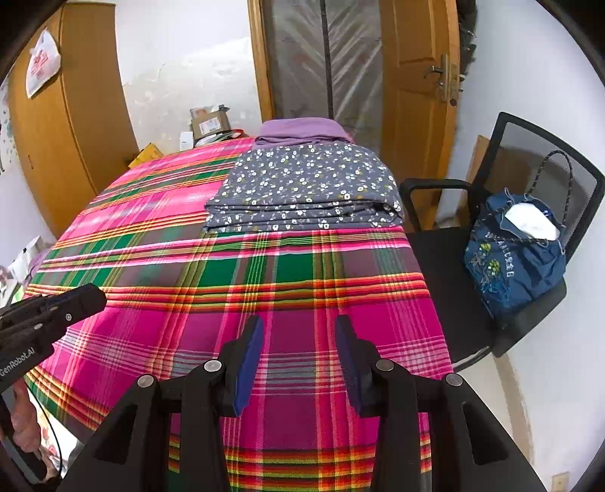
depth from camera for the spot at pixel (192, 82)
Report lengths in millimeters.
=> 1004 mm from the camera.
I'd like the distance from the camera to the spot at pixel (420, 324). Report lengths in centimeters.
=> Roughly 16.8 cm.
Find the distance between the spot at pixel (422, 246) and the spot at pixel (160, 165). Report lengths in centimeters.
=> My estimate is 83.2 cm.
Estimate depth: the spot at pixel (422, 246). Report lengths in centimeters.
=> Its depth is about 64.6 cm.
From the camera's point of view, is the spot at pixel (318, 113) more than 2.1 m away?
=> No.
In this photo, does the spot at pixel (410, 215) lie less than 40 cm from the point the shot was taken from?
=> No.
